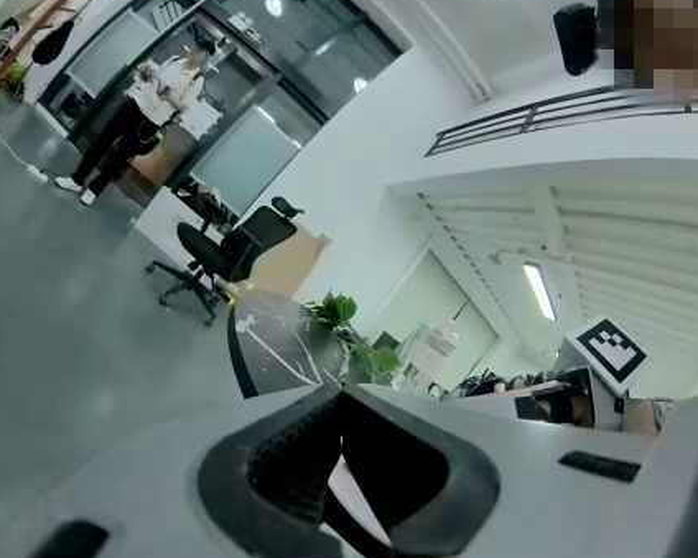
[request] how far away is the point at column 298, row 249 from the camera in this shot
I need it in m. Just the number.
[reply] 3.10
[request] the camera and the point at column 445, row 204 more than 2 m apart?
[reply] yes
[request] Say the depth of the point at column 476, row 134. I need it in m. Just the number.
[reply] 2.78
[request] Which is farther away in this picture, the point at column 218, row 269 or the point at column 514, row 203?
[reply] point at column 514, row 203
